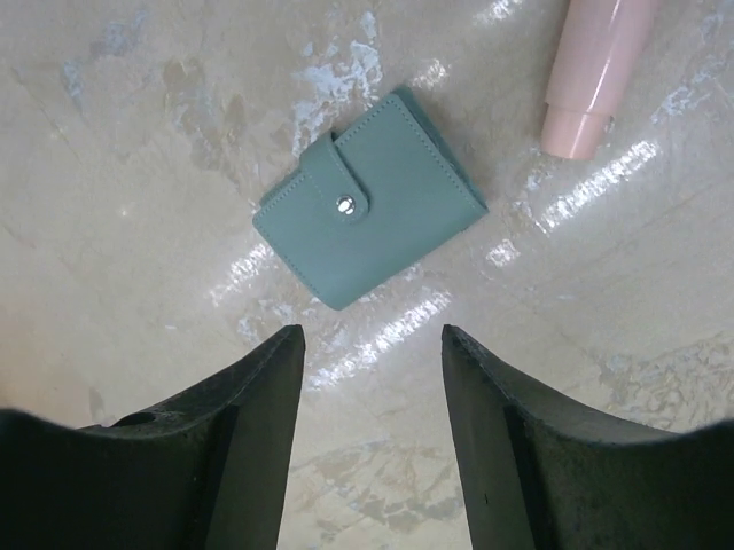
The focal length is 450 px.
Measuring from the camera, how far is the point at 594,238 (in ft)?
0.78

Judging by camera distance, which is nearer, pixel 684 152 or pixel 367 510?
pixel 684 152

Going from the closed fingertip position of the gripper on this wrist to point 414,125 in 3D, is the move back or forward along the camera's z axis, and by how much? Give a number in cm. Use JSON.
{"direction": "forward", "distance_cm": 5.9}

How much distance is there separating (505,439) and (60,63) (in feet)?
0.97

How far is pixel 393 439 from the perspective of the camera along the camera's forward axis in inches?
12.72

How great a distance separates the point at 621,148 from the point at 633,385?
144 mm

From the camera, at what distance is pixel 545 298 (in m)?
0.26

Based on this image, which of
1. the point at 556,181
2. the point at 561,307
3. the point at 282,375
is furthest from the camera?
the point at 561,307

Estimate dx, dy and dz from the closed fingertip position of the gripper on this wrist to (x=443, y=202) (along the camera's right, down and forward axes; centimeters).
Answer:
(3.4, -5.7, 7.2)

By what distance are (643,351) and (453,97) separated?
0.18 meters

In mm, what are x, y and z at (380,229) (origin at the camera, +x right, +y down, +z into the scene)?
(2, -27, 234)

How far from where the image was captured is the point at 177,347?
321 mm

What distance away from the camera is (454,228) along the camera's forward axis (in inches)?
9.02

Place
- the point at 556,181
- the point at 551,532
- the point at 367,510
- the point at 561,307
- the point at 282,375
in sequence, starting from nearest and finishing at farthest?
the point at 551,532 → the point at 282,375 → the point at 556,181 → the point at 561,307 → the point at 367,510

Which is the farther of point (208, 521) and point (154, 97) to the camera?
point (154, 97)

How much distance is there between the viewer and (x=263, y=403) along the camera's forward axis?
95 millimetres

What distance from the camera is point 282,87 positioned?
230 millimetres

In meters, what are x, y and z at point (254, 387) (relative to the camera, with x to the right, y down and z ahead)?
(-0.025, 0.021, 0.091)

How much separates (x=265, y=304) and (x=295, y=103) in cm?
12.5

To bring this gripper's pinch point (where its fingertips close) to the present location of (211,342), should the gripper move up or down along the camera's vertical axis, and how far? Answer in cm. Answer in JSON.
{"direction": "down", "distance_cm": 2.4}

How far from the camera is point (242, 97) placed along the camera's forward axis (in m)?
0.24

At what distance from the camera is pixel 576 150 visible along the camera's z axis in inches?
7.66

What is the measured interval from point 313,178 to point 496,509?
0.584 feet

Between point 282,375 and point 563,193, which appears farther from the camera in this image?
point 563,193

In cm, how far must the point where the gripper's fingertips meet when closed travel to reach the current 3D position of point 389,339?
13.8

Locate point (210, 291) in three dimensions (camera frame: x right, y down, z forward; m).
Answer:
(-0.108, 0.006, 0.294)

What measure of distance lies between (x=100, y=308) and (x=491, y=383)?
31.2 cm
